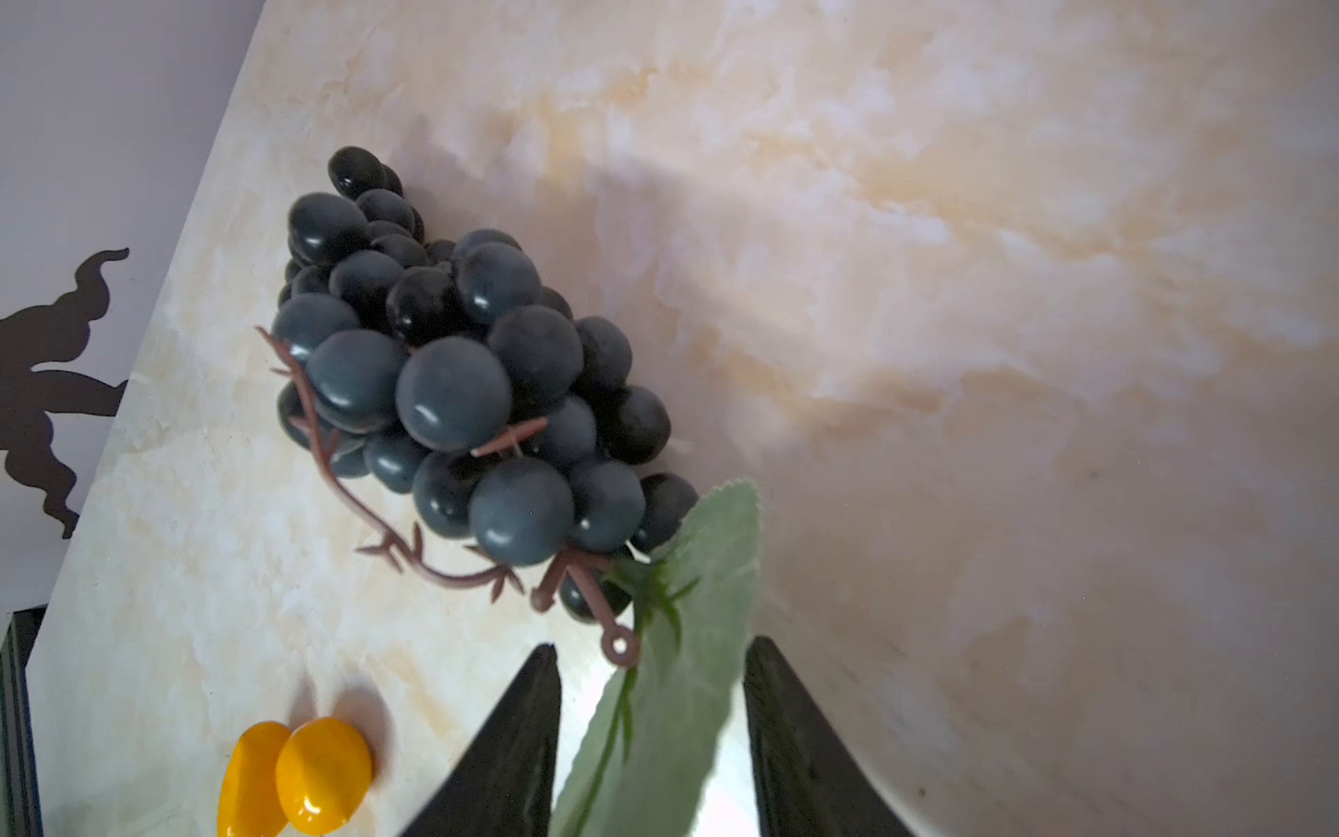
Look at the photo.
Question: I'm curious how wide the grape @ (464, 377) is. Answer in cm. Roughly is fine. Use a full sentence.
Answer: A grasp on the grape @ (464, 377) requires a jaw opening of about 2cm.

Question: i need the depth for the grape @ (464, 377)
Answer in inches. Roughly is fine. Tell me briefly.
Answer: The range from the camera to the grape @ (464, 377) is 3in.

